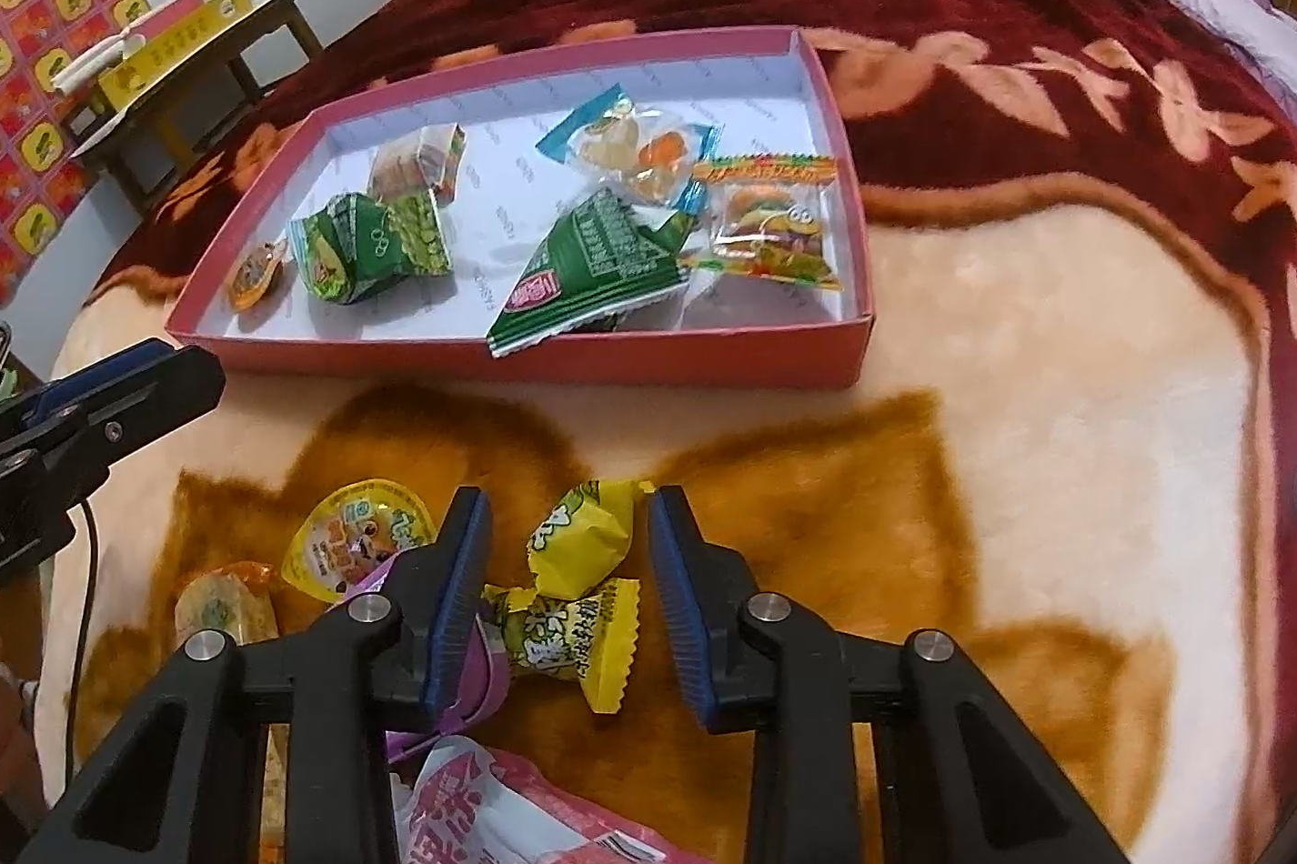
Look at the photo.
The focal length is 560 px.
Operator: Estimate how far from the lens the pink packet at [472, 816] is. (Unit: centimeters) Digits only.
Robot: 8
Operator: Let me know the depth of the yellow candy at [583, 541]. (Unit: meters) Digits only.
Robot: 0.12
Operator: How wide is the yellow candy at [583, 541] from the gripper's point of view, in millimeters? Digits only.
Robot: 20
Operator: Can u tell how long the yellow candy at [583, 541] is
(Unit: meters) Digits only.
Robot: 0.03
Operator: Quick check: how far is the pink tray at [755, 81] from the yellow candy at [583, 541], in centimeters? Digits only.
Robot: 22
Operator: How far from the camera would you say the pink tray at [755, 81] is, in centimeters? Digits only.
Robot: 23
